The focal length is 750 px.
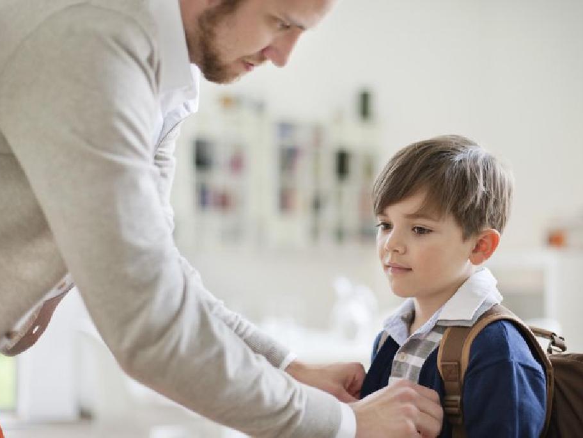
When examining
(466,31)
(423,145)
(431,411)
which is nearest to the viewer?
(431,411)

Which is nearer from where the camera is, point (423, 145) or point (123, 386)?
point (423, 145)

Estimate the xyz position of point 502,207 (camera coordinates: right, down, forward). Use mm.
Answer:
(398, -21, 1412)

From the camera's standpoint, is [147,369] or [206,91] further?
[206,91]

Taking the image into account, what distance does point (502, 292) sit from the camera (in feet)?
19.2

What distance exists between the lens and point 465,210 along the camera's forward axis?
1352 millimetres

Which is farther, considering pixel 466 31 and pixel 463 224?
pixel 466 31

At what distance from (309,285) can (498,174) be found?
456 cm

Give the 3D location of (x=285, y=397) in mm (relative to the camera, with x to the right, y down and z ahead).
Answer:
(-8, 243, 1022)

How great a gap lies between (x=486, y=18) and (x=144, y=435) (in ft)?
16.3

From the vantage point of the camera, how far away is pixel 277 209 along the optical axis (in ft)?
18.6

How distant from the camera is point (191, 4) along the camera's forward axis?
1.22 metres

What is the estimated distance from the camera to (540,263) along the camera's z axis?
5.81 metres

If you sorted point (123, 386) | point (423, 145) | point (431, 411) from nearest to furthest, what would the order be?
point (431, 411) → point (423, 145) → point (123, 386)

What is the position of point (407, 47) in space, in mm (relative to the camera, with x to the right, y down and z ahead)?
(1004, -1485, 6477)

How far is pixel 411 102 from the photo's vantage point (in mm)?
6449

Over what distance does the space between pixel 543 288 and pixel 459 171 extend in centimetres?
485

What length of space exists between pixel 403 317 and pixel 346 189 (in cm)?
451

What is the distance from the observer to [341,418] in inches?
42.3

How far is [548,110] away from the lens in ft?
22.4

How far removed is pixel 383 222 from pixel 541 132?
19.1ft

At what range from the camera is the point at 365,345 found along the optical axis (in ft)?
12.6

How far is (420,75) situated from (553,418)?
5.55 meters
